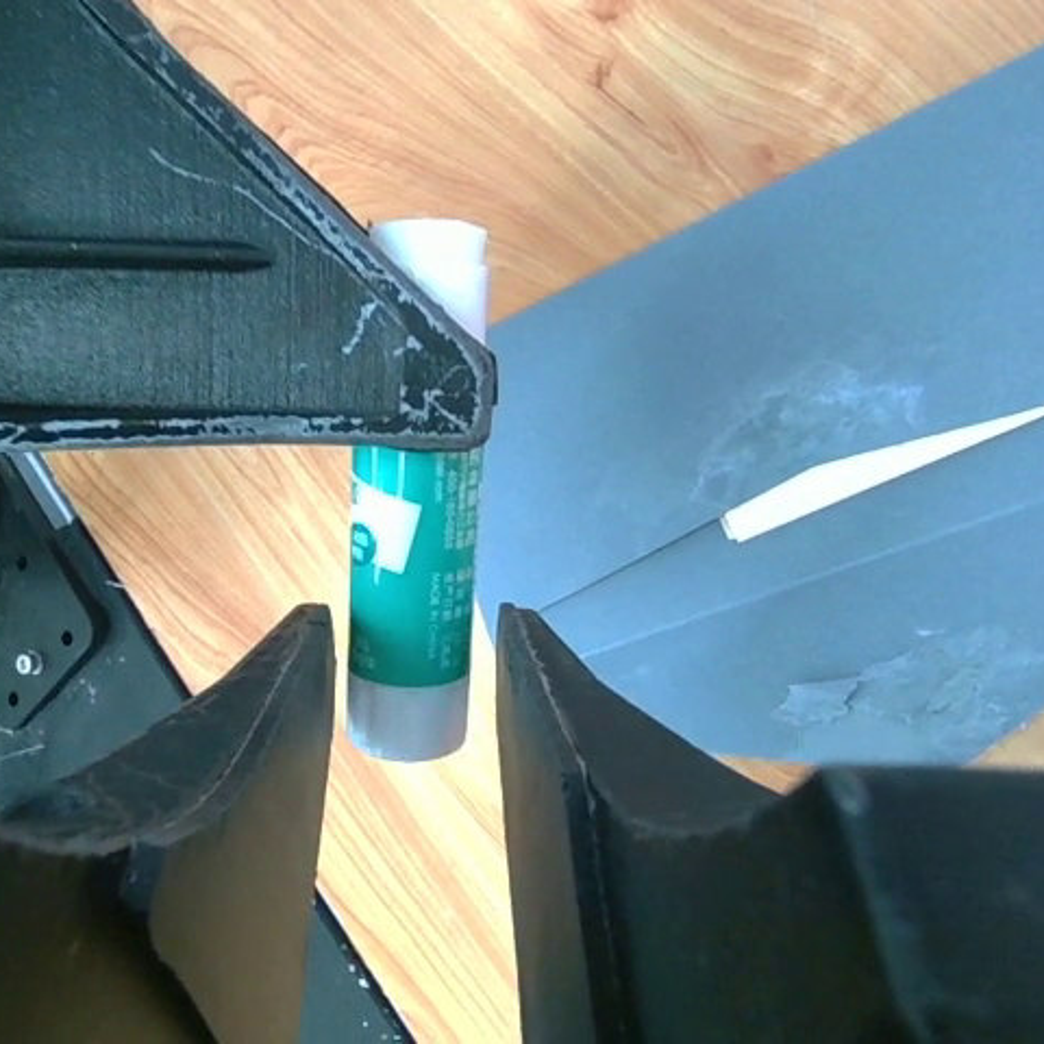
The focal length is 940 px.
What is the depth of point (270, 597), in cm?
34.5
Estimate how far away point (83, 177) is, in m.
0.116
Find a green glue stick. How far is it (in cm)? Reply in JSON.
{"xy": [412, 488], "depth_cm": 12.9}
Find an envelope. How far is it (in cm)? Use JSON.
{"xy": [1008, 262], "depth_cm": 24.3}
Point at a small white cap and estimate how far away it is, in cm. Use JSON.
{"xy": [405, 723], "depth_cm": 13.1}
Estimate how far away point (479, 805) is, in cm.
30.4
